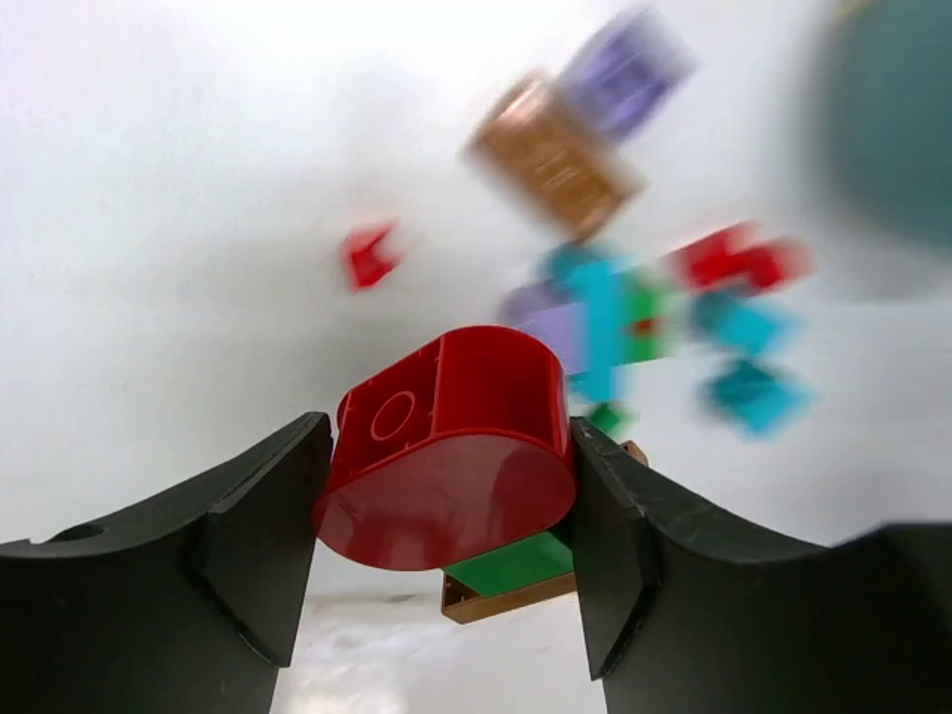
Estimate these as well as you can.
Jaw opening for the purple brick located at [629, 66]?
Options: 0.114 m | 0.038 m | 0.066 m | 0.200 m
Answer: 0.038 m
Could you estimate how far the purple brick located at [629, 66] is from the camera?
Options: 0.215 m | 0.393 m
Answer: 0.215 m
